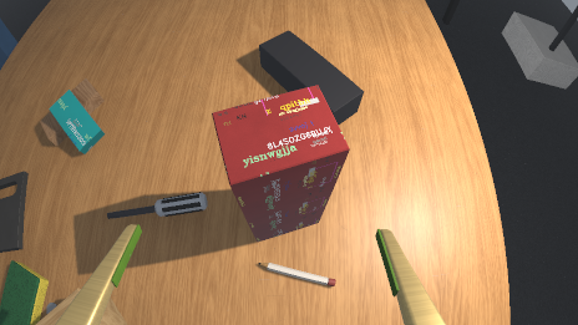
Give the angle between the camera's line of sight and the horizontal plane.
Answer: about 64°
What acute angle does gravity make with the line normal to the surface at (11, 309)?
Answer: about 0°
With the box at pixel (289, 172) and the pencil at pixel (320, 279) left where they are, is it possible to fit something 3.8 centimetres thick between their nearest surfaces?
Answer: no
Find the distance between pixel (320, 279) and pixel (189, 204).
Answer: about 16.5 centimetres
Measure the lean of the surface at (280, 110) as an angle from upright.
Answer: about 90°
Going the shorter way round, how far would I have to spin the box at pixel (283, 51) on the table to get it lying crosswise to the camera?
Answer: about 51°
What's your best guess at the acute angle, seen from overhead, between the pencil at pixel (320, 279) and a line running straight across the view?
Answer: about 15°
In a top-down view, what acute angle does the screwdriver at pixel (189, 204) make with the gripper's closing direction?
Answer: about 11°
